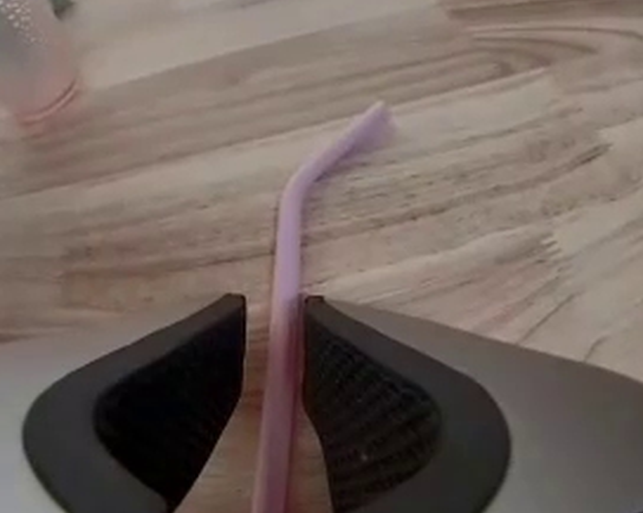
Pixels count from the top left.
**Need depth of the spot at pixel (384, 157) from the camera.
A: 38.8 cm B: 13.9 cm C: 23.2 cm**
B

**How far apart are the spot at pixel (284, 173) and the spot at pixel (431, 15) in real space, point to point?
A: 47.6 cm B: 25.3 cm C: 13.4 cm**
C

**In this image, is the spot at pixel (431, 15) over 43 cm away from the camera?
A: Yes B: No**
B

